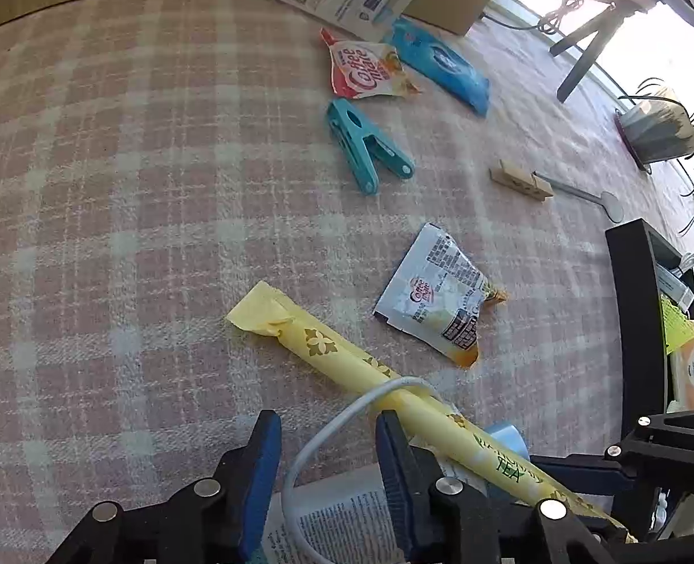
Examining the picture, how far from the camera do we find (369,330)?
150 millimetres

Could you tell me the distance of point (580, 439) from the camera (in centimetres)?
20.1

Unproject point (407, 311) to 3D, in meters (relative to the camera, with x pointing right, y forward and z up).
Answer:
(0.026, 0.152, -0.013)

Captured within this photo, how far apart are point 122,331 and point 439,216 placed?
0.525 ft

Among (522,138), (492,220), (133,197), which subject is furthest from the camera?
(522,138)

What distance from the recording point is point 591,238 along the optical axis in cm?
25.9

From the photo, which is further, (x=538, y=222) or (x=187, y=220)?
(x=538, y=222)

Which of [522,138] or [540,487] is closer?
[540,487]

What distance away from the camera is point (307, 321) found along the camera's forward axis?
0.431 feet

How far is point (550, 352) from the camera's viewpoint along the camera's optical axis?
0.20 metres

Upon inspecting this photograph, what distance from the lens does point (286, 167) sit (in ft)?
0.50

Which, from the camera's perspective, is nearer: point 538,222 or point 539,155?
point 538,222

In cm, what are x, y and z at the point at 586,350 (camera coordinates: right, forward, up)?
(18.5, 22.0, -4.6)

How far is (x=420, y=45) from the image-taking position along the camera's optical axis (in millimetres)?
212

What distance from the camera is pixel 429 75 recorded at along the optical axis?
0.21 metres

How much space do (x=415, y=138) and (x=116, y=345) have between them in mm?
183

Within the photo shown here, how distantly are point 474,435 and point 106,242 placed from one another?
16.1 cm

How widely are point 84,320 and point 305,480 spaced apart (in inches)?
4.27

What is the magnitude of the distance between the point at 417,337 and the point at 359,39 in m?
0.20

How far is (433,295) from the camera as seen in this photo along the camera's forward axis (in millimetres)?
155

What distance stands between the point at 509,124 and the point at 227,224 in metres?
0.23

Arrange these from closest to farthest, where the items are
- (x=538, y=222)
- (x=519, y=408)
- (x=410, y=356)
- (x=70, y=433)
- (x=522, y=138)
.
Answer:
(x=70, y=433)
(x=410, y=356)
(x=519, y=408)
(x=538, y=222)
(x=522, y=138)

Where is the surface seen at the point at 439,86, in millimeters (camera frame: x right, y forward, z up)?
(66, 216, 140)
